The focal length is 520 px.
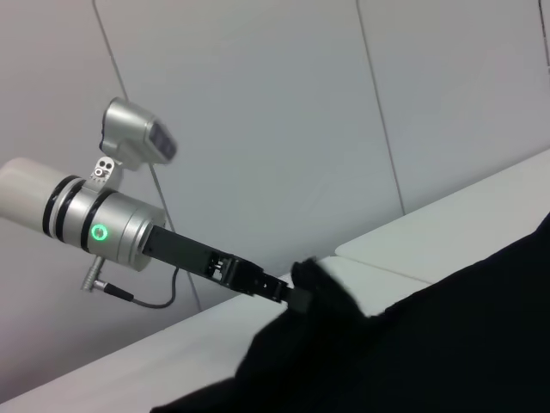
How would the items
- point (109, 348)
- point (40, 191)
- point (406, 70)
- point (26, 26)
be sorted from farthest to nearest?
point (406, 70)
point (109, 348)
point (26, 26)
point (40, 191)

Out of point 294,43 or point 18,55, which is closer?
point 18,55

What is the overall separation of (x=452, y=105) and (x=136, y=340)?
2.215 feet

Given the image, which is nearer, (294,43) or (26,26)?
(26,26)

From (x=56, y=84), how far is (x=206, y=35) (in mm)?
220

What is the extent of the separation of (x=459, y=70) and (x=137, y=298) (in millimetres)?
680

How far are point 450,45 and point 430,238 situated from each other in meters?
0.376

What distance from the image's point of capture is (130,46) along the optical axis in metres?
0.728

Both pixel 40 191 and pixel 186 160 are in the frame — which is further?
pixel 186 160

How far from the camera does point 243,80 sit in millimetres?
798

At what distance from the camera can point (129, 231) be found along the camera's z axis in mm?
441

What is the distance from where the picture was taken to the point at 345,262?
0.781 m

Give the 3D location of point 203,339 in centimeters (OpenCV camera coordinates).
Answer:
(-9.8, 16.8, 66.8)

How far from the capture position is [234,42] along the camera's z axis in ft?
2.566

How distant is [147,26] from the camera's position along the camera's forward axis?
732 millimetres

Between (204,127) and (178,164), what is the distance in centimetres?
6.9

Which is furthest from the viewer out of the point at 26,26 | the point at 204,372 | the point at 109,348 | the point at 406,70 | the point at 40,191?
the point at 406,70

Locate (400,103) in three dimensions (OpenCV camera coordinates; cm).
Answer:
(21.0, -18.2, 91.0)

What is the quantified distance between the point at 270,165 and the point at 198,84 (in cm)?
16.8

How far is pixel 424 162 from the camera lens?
94.9cm

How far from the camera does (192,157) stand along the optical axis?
790 millimetres

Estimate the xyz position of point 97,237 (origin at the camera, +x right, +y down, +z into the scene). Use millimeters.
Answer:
(-154, 24, 442)

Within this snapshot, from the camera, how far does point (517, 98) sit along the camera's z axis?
1.007 meters
